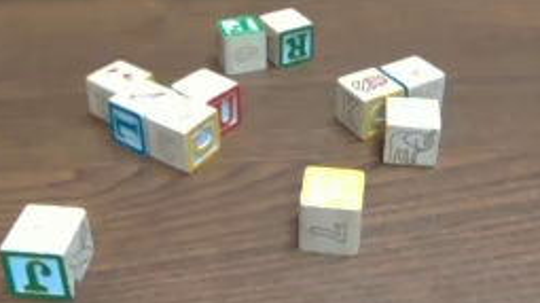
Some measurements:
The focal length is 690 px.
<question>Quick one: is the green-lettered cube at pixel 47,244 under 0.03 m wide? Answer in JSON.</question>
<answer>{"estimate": false}</answer>
